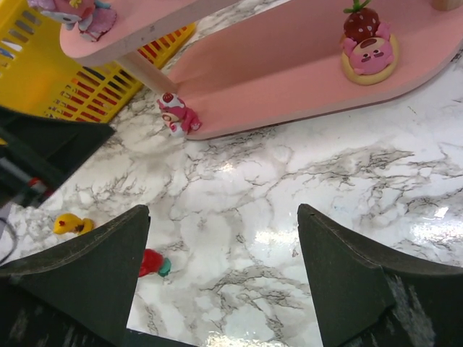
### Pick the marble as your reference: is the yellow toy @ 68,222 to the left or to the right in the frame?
Left.

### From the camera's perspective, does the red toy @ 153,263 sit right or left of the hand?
Left.

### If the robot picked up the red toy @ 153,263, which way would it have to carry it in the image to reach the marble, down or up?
Up.

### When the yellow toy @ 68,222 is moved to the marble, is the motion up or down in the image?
Up.

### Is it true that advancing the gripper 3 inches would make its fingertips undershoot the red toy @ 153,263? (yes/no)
No.

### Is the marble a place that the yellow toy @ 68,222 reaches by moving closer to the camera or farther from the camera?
Closer.

